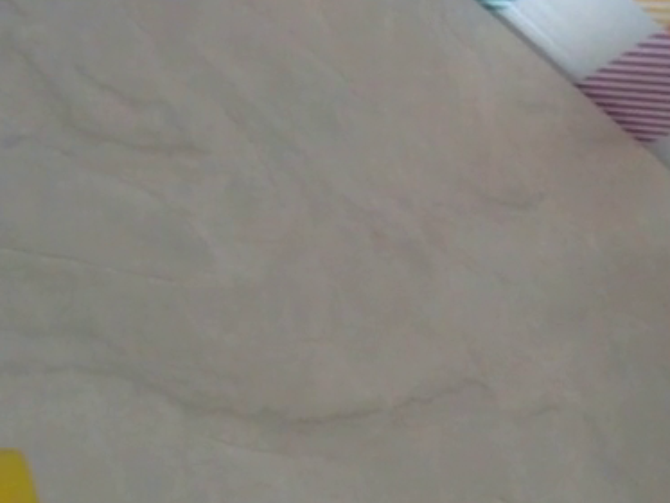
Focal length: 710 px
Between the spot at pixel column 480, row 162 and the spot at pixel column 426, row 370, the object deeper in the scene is the spot at pixel column 480, row 162.
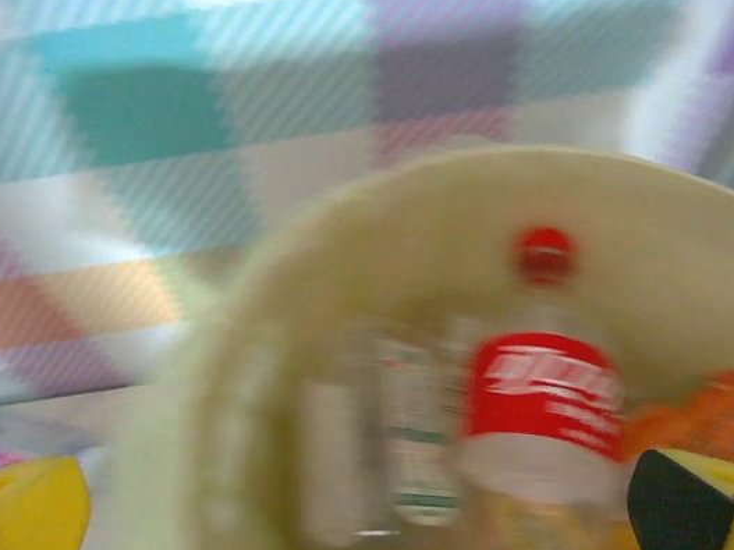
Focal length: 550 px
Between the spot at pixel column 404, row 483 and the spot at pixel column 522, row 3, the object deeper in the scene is the spot at pixel column 522, row 3.
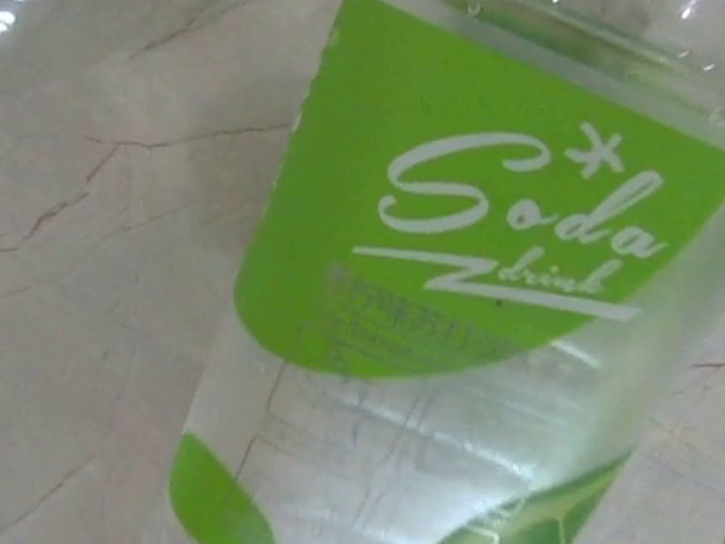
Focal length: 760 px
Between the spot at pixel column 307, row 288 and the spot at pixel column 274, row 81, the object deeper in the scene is the spot at pixel column 274, row 81.
